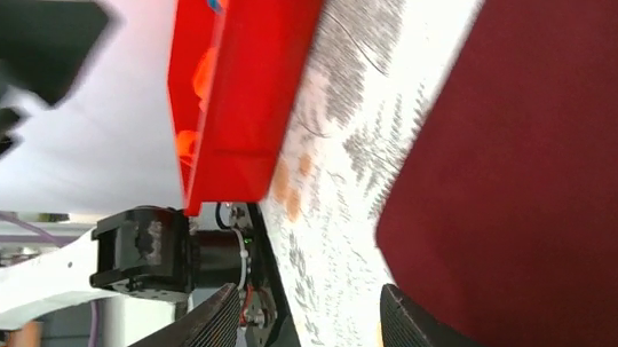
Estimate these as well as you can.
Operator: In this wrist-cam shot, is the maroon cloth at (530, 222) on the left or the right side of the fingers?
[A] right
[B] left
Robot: [A] right
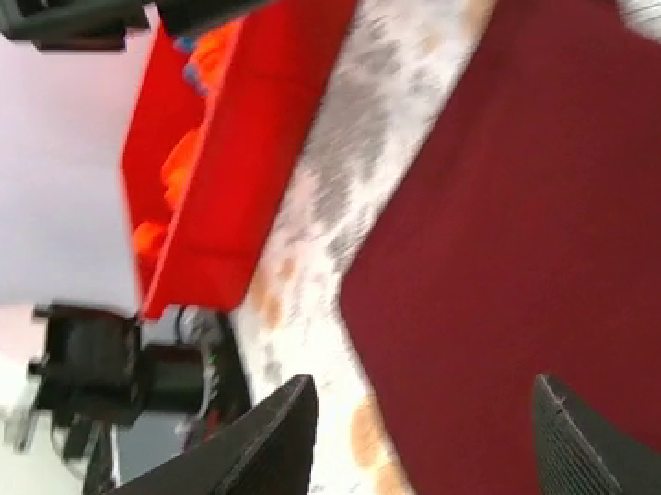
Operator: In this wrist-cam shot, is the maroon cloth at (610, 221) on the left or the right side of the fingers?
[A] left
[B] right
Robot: [B] right
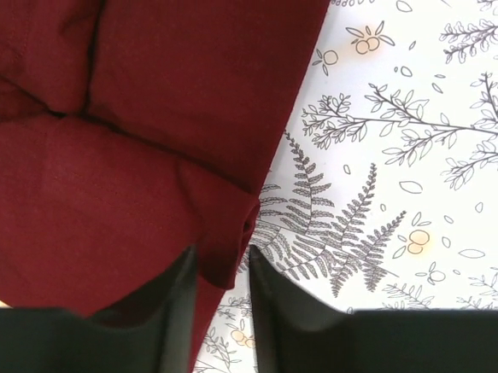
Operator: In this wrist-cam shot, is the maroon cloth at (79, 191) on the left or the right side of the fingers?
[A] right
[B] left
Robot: [B] left
